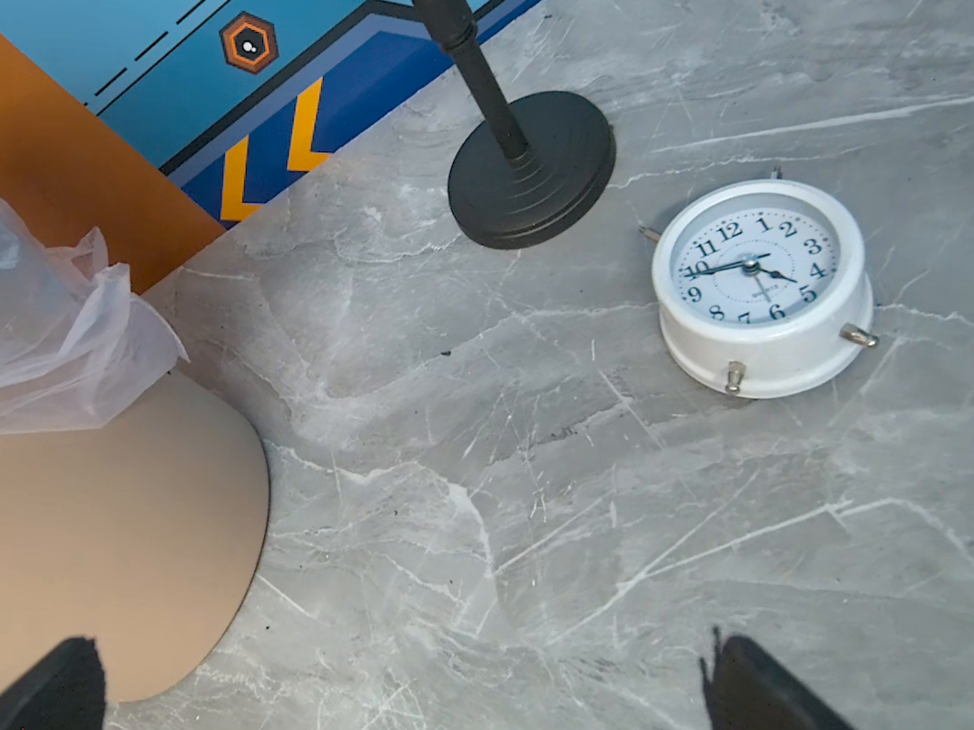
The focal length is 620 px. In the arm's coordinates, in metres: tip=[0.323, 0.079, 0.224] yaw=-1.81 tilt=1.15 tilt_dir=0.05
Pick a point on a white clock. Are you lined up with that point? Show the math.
White clock: at (765, 289)
Spot straight below the gripper: (677, 724)
Gap right in the picture: about 0.080 m
Gap up in the picture: about 0.146 m
Picture right, in the arm's axes = (cos(yaw), sin(yaw)) = (cos(-1.81), sin(-1.81)) = (-0.237, -0.972)
Picture up, in the arm's axes = (-sin(yaw), cos(yaw)) = (0.972, -0.237)
Move = gap right * picture right + gap up * picture up = 0.080 * (-0.237, -0.972) + 0.146 * (0.972, -0.237) = (0.123, -0.112) m
Goal = tip + move = (0.323, 0.079) + (0.123, -0.112) = (0.446, -0.033) m
Distance to move = sqrt(0.123^2 + (-0.112)^2) = 0.166 m
Lined up (within 0.02 m)? 0.166 >= 0.02, so no
